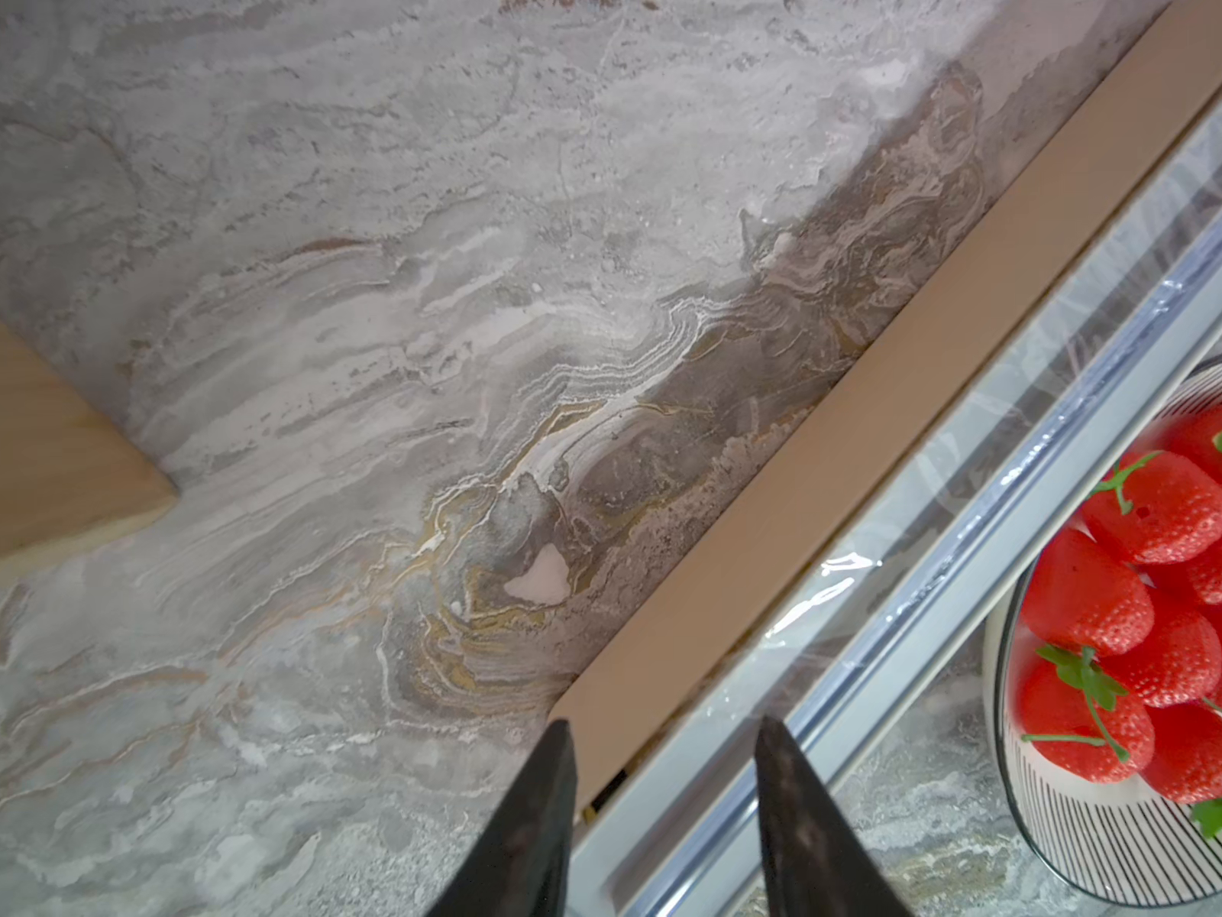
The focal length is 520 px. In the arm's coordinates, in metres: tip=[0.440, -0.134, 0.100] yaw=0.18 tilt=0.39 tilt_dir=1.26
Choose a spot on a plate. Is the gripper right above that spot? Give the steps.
Plate: at (1118, 842)
Going straight down, the gripper lands at: (620, 573)
Gap right in the picture: about 0.201 m
Gap up in the picture: about -0.114 m
Picture right, in the arm's axes = (cos(yaw), sin(yaw)) = (cos(0.18), sin(0.18)) = (0.984, 0.179)
Picture up, in the arm's axes = (-sin(yaw), cos(yaw)) = (-0.179, 0.984)
Move = gap right * picture right + gap up * picture up = 0.201 * (0.984, 0.179) + (-0.114) * (-0.179, 0.984) = (0.218, -0.076) m
Goal = tip + move = (0.440, -0.134) + (0.218, -0.076) = (0.658, -0.210) m
Distance to move = sqrt(0.218^2 + (-0.076)^2) = 0.231 m
Lined up (within 0.02 m)? 0.231 >= 0.02, so no
